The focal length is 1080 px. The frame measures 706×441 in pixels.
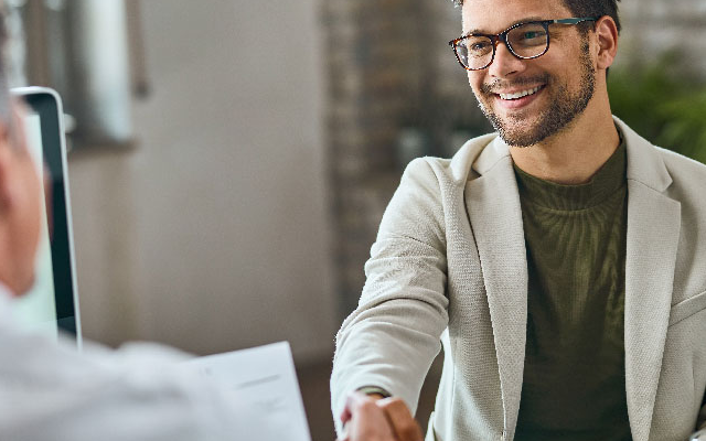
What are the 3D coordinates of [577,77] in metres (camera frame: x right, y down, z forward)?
(0.34, -0.22, 1.64)

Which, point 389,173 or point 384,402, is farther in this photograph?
point 389,173

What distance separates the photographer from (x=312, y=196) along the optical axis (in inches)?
173

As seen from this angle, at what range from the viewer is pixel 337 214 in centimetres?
443

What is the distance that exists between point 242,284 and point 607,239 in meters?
2.80

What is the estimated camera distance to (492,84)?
1.63 metres

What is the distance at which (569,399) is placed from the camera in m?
1.57

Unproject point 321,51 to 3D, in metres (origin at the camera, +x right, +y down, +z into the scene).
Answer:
(-0.13, -0.68, 4.34)

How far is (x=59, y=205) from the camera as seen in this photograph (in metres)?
1.30

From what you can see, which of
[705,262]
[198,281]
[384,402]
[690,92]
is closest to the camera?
[384,402]

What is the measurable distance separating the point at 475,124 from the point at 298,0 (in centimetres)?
88

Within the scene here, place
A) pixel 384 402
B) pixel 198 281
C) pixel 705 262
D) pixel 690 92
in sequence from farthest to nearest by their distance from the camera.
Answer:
pixel 198 281
pixel 690 92
pixel 705 262
pixel 384 402

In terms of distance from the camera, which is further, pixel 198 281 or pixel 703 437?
pixel 198 281

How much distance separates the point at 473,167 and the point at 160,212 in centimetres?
253

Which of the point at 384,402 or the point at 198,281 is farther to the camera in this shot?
the point at 198,281

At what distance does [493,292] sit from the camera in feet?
5.12

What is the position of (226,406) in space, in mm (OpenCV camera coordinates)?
(-90, 133, 774)

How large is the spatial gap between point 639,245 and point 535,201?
175 mm

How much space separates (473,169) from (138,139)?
8.20 feet

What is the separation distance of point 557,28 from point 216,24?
2.66 meters

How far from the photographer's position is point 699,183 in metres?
1.62

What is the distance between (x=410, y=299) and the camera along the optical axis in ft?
4.96

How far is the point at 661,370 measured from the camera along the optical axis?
1.53m
